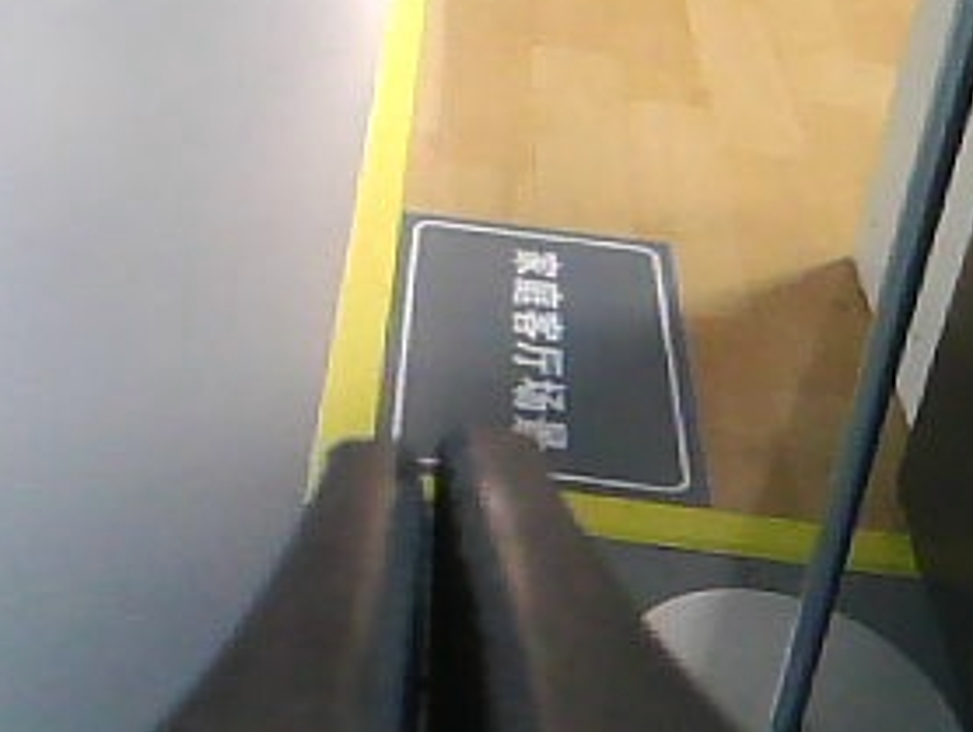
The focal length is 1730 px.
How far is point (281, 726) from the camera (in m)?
0.08
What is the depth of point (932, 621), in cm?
144.0
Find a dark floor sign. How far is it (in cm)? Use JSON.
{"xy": [526, 330], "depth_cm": 176.4}
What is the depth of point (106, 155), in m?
2.00
